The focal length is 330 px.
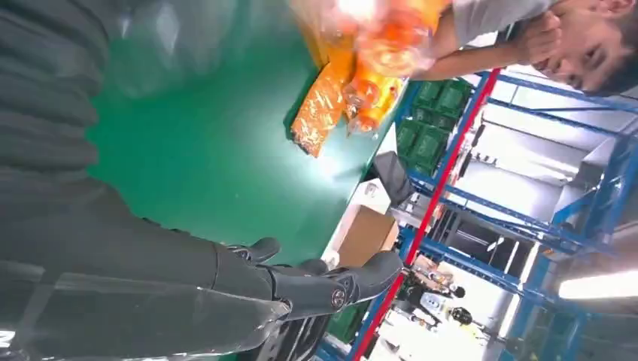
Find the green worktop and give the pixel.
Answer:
[211, 150]

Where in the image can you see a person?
(527, 31)

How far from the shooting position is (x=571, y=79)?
0.814 meters

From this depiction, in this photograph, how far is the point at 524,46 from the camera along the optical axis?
2.489 ft

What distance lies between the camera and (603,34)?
74.0 cm

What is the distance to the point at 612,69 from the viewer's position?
75.9cm

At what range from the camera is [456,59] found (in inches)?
33.03

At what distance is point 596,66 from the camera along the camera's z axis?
0.768m
